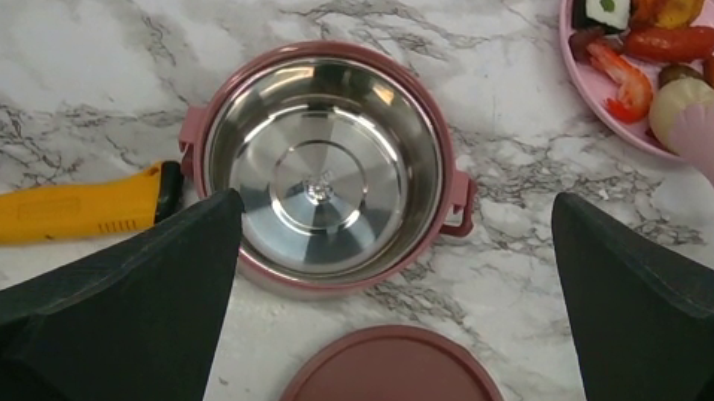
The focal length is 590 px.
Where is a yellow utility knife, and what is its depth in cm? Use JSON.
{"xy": [140, 200], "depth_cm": 32.9}
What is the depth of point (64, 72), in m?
0.36
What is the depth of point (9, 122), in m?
0.35
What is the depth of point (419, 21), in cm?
44.9
